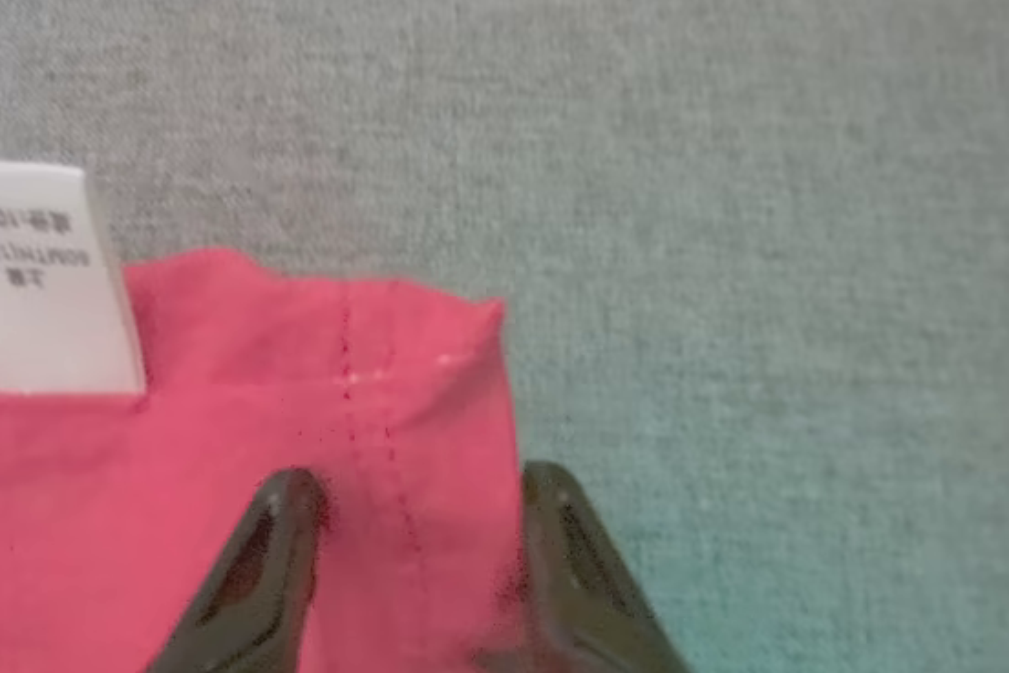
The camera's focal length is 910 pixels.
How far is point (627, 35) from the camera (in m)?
0.155
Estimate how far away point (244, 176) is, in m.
0.146
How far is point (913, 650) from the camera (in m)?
0.124
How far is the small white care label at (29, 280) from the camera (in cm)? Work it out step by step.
Actual size ≈ 2.9 cm
Edges: (7, 164), (51, 392)
Apparent size = sqrt((51 - 7)^2 + (392 - 164)^2) = 232 px
Depth = focal length * actual size / apparent size = 910 * 2.9 / 232 = 11.4 cm
